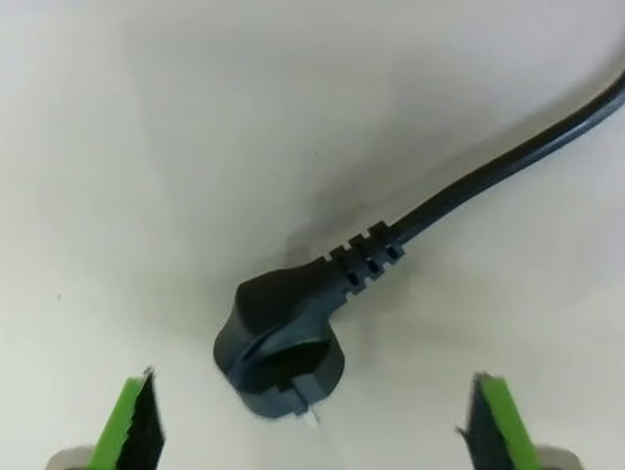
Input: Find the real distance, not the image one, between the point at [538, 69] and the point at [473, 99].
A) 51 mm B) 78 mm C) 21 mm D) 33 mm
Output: C) 21 mm
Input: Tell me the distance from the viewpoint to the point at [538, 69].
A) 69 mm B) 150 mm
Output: B) 150 mm
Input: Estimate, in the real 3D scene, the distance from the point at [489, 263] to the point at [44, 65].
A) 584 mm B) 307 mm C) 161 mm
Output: C) 161 mm
